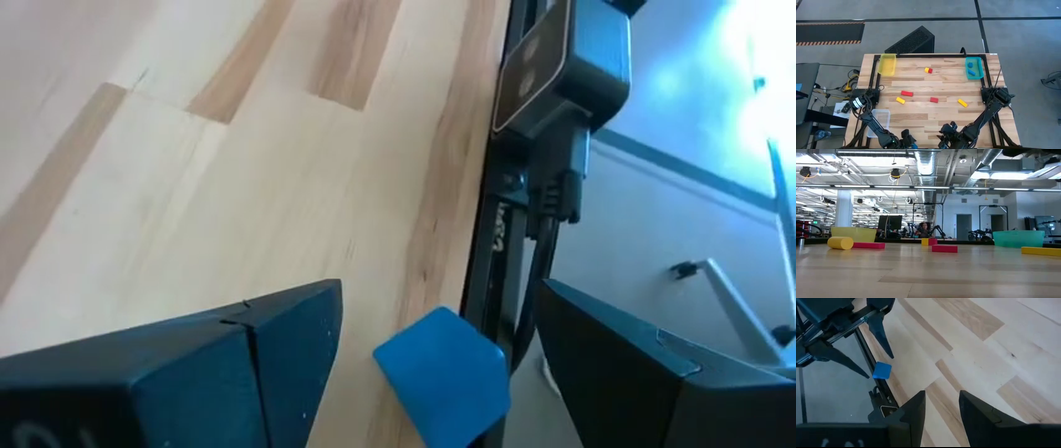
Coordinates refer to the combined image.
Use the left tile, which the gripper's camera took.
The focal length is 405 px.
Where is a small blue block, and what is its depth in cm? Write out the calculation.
Position in the image: (440, 373)
Opposite edges: (403, 406), (499, 349)
Size in the image = √((499 − 403)² + (406 − 349)²) = 112 px
Actual size ≈ 3.4 cm
Depth = focal length × actual size / size in the image = 405 × 3.4 / 112 = 12.3 cm
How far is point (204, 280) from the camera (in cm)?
12.8
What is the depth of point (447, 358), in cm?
12.7
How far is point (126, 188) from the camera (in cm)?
13.1
